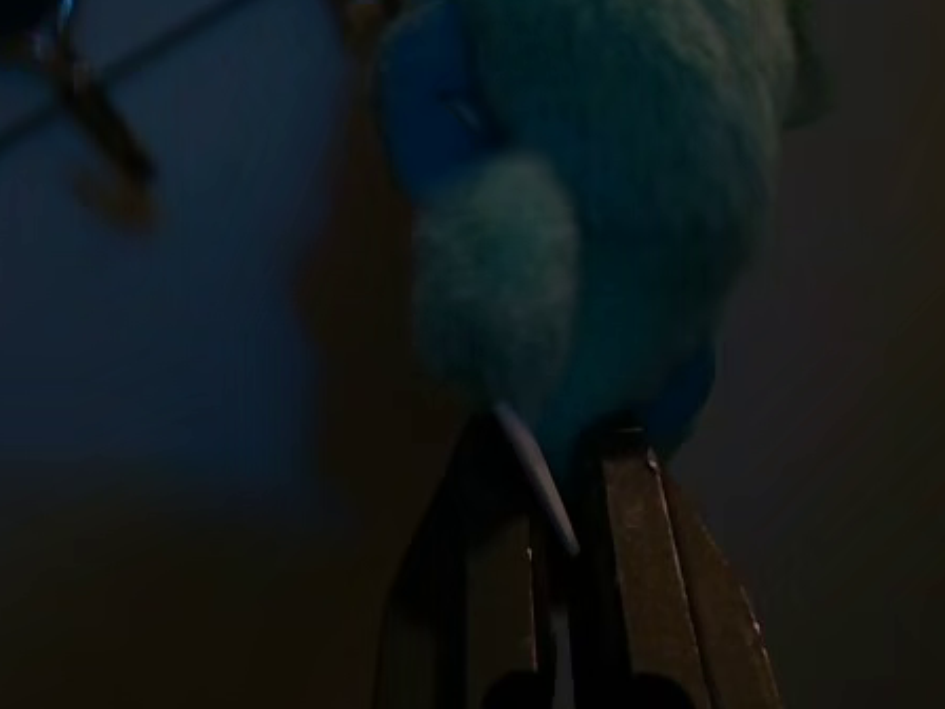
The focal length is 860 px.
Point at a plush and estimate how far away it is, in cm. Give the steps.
Pixel: (593, 66)
Endpoints: (378, 55), (770, 205)
Apparent size = √((770 − 378)² + (205 − 55)²) = 420 px
Real size ≈ 5.0 cm
Depth = focal length × real size / apparent size = 860 × 5.0 / 420 = 10.2 cm
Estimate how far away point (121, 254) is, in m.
0.147
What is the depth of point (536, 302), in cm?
8.8
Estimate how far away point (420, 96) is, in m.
0.100
